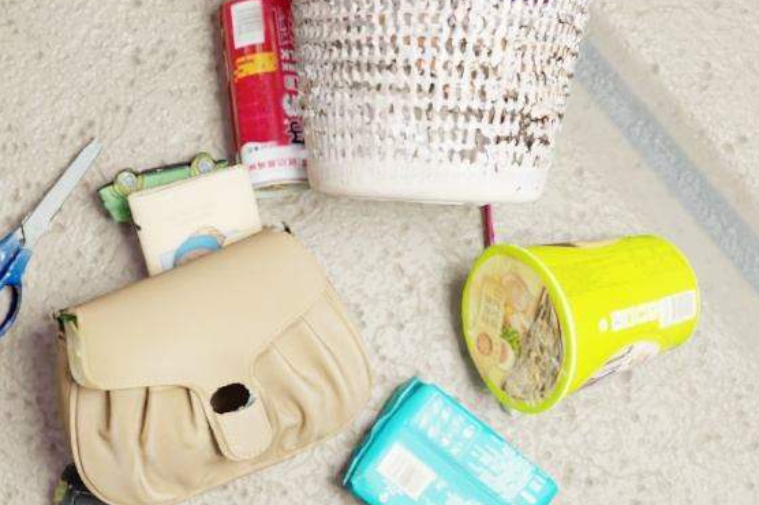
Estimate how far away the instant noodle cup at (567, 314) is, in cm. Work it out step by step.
Opposite edges: (461, 321), (698, 321)
Actual span ~ 15.6 cm
Span in pixels = 698 - 461 = 237 px
Focal length ~ 1250 px
Distance from the camera = focal length * actual span / span in pixels = 1250 * 15.6 / 237 = 82.3 cm
